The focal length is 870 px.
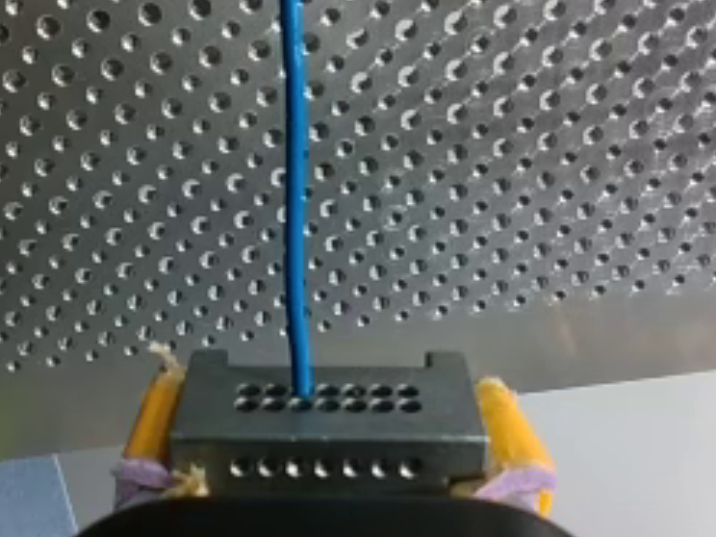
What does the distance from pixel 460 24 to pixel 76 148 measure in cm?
17.0

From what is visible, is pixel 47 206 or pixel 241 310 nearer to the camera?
pixel 47 206

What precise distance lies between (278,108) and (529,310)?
0.567ft

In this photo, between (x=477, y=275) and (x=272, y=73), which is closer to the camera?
(x=272, y=73)

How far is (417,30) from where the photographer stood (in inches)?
14.03

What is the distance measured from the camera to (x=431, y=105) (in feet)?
1.237

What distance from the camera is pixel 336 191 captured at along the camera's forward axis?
0.397 metres

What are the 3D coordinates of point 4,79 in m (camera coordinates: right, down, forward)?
(-0.144, -0.077, 0.350)

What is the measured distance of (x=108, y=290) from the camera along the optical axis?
41.9 cm

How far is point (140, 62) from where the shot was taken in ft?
1.151

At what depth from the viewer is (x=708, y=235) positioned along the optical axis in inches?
17.14

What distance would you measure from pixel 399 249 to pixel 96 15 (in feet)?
0.571

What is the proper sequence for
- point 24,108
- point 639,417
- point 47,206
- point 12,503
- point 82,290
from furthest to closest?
point 639,417
point 12,503
point 82,290
point 47,206
point 24,108

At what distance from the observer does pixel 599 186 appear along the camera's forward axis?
0.411m

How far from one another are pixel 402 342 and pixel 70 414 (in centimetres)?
18.3

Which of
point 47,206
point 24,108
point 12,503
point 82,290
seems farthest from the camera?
point 12,503

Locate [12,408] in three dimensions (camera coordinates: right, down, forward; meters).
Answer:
(-0.184, 0.075, 0.456)

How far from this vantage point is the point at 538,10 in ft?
1.172

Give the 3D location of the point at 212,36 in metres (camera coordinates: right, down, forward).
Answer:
(-0.059, -0.093, 0.348)

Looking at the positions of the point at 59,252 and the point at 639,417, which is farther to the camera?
the point at 639,417

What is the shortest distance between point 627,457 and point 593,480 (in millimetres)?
34

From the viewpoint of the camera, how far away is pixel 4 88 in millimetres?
351

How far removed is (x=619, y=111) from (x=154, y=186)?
0.685 feet
